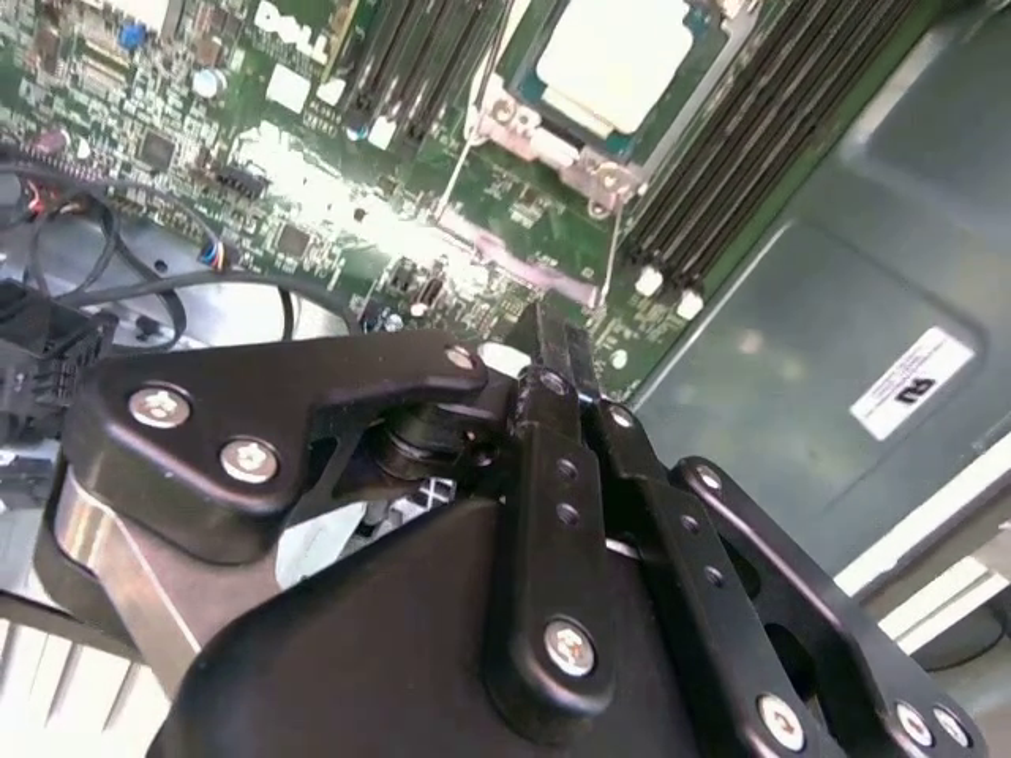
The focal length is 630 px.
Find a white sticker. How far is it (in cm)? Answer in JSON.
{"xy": [935, 359], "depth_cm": 15.9}
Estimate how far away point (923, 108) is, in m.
0.210
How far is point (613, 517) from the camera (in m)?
0.105
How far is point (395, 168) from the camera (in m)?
0.243
